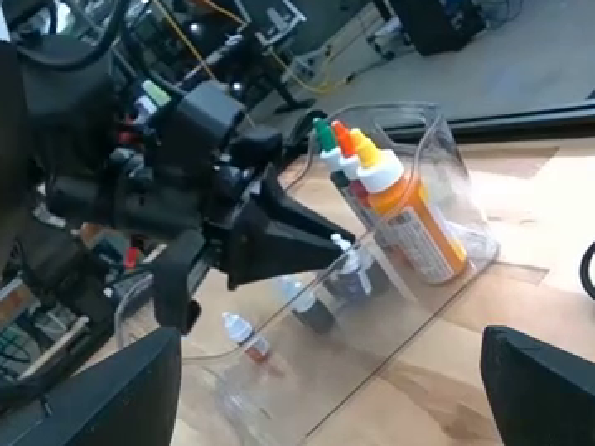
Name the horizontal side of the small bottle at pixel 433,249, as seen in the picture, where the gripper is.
left

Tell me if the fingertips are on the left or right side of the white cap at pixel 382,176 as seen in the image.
left

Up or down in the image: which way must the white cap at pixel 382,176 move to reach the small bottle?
down

